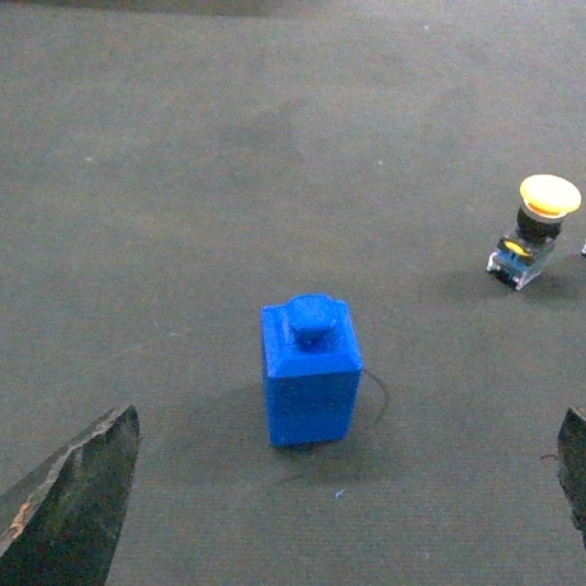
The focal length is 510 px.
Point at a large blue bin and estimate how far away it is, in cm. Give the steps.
Location: (312, 358)
Opposite edges: (264, 371), (362, 367)
Size in pixels = √((362 − 264)² + (371 − 367)²) = 98 px
Real size ≈ 4.6 cm
Distance = focal length × real size / size in pixels = 510 × 4.6 / 98 = 23.9 cm
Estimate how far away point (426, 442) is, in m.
0.30
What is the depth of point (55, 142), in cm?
51.4
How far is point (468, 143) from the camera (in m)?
0.55
